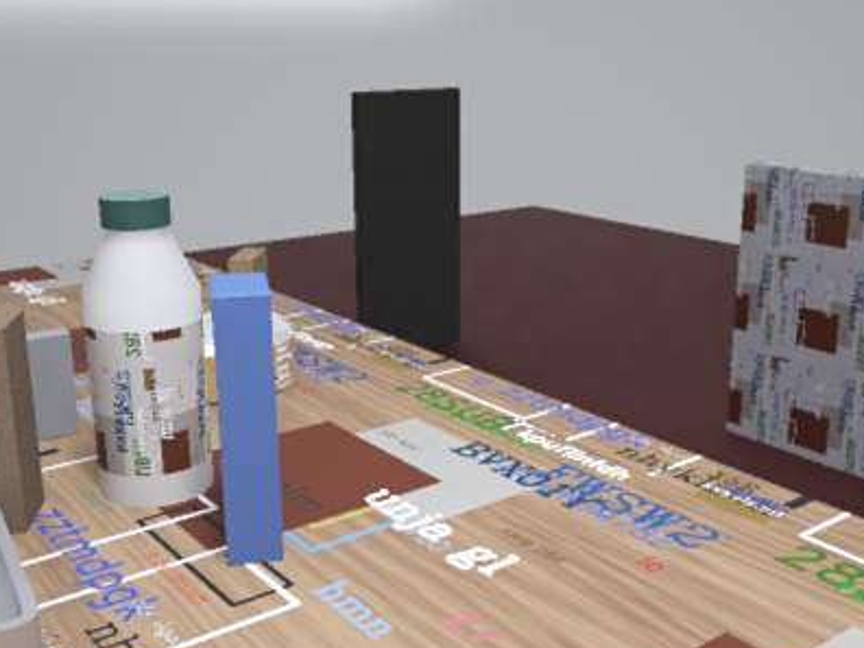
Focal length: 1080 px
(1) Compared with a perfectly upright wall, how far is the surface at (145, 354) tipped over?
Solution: 0 degrees.
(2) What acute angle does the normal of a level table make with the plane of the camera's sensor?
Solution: 16 degrees.
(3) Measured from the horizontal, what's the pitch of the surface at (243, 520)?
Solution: 90 degrees.
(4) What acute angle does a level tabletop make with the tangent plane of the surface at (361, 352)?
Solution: 0 degrees.
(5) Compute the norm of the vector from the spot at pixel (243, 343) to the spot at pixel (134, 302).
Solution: 7.7 centimetres.
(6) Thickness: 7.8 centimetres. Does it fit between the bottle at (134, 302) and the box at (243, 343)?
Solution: No.
